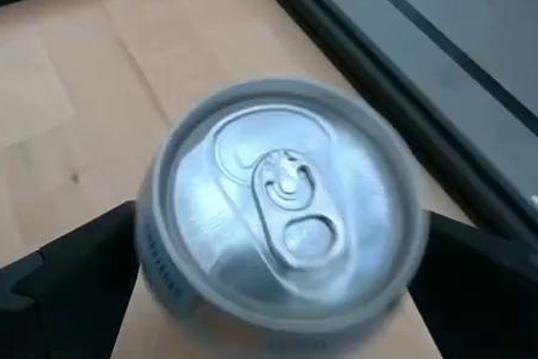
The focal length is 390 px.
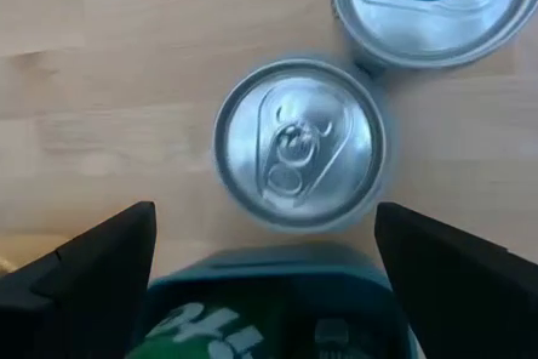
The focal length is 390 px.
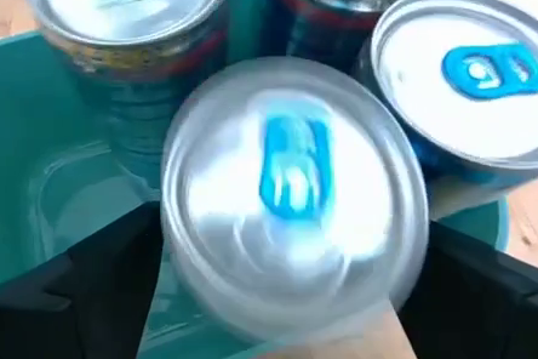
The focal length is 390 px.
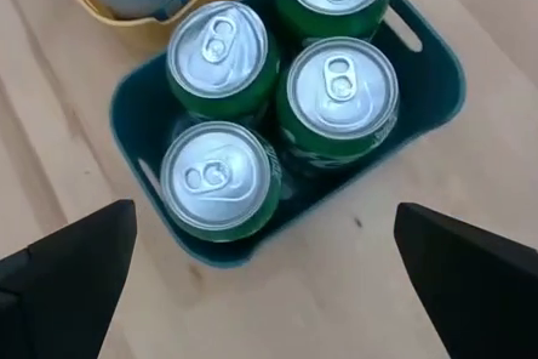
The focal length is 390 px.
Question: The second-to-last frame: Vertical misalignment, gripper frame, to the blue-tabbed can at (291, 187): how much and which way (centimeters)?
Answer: 2.2 up

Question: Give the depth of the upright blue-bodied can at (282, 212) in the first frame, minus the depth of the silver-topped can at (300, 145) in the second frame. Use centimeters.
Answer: -4.2

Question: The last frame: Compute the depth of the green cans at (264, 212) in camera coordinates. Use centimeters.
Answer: 19.3

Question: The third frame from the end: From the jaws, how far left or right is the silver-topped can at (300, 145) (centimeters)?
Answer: 1.1 right

